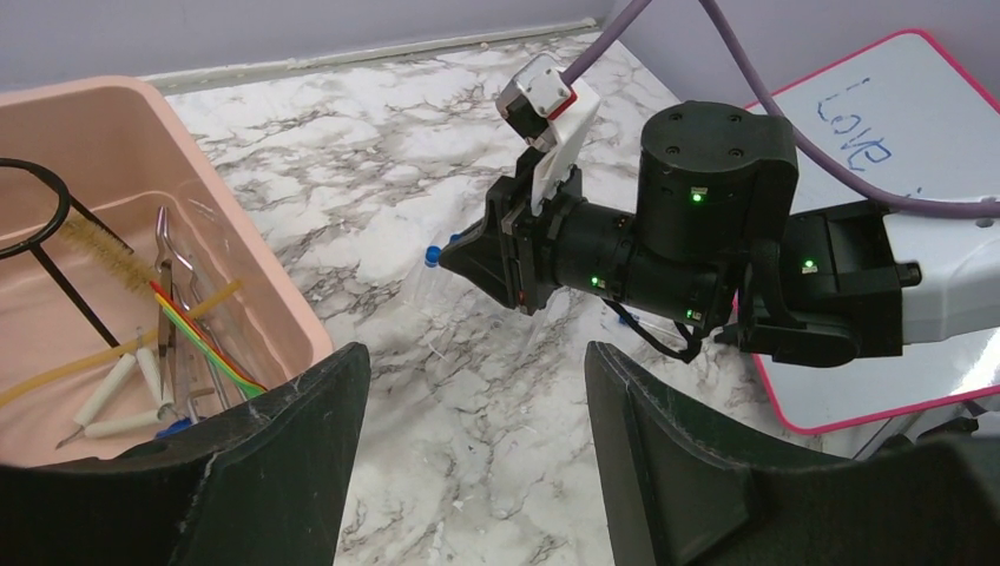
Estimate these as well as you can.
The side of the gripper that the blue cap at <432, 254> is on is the left.
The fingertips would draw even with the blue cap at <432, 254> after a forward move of 22cm.
